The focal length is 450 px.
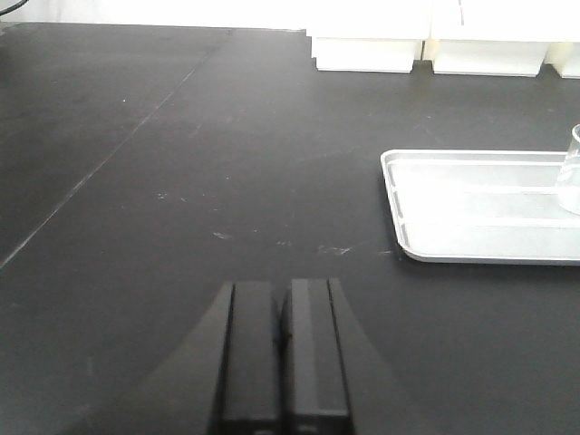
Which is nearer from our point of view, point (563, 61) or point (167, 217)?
point (167, 217)

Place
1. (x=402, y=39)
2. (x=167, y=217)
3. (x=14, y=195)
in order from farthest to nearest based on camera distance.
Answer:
(x=402, y=39) → (x=14, y=195) → (x=167, y=217)

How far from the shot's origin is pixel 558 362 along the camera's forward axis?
24.0 centimetres

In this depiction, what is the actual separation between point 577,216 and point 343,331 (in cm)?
32.7

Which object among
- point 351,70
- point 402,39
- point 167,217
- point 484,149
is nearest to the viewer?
point 167,217

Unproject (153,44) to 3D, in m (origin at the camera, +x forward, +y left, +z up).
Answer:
(0.760, 0.213, 0.259)

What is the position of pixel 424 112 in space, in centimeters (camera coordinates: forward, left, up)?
(50.4, -16.3, 9.6)

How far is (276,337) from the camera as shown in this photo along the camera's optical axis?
92mm

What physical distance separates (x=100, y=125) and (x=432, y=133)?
355 mm

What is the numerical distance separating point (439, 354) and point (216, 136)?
30.7 centimetres

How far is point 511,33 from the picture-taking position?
535mm

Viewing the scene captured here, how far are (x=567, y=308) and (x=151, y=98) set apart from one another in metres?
0.479

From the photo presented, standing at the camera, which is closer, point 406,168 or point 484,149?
point 406,168

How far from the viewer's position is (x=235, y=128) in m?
0.482

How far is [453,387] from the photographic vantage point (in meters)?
0.229

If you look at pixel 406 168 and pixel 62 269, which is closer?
pixel 62 269

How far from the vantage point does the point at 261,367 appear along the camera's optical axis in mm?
83

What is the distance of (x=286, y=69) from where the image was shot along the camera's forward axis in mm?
640

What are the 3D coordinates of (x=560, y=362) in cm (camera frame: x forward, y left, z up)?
(24.0, -15.0, -8.8)

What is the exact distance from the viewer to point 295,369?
81mm

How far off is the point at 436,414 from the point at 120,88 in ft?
1.732

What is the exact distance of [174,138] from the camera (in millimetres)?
464

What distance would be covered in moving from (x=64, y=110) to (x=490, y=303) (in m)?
0.491
